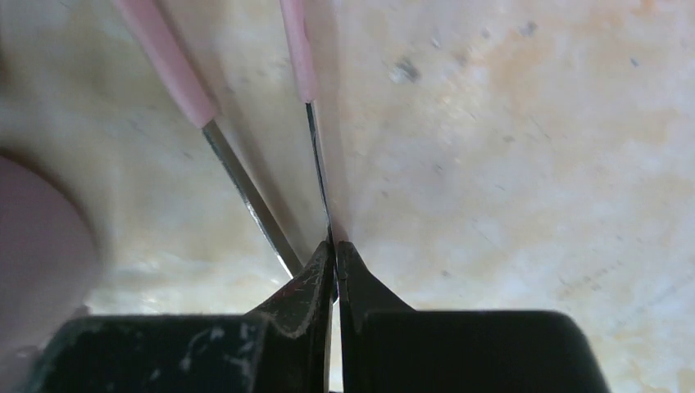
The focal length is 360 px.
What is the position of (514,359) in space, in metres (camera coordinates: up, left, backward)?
(-0.014, -0.015, -0.031)

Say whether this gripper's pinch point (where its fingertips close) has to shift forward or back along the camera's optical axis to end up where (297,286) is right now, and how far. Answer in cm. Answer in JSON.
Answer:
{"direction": "back", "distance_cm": 5.5}

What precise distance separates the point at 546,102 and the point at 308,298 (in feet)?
0.358

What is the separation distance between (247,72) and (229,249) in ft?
0.237

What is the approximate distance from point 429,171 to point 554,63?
57 mm

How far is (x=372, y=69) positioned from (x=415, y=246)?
0.075 metres

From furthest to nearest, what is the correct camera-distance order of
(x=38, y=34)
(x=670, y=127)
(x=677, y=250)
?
1. (x=677, y=250)
2. (x=670, y=127)
3. (x=38, y=34)

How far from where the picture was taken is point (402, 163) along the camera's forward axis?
0.445 ft

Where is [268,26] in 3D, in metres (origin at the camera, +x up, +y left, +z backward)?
(0.056, 0.026, -0.114)

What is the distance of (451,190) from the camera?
142mm

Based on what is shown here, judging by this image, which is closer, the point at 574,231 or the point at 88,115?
the point at 88,115

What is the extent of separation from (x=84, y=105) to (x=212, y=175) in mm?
48

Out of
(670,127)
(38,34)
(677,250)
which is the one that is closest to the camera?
(38,34)

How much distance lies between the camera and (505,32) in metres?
0.117

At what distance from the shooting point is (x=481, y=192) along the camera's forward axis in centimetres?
14.3

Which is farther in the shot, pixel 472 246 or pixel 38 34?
pixel 472 246

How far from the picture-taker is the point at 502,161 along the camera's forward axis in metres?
0.137

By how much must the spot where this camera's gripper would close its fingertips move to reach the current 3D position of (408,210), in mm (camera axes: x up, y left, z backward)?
(16, -29, 4)

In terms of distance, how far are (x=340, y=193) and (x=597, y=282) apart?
130mm

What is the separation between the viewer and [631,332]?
0.180m

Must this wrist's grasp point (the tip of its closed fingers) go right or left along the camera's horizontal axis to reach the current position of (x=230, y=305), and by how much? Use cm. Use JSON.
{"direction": "left", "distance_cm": 5.0}

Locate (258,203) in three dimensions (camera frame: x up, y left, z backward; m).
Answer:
(-0.002, 0.035, -0.139)

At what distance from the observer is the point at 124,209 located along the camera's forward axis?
139 millimetres

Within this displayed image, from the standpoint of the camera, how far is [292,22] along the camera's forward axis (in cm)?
11.2

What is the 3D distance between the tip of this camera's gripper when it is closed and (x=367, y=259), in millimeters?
15

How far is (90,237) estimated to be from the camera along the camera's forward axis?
14.2 centimetres

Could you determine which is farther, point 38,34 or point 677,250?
point 677,250
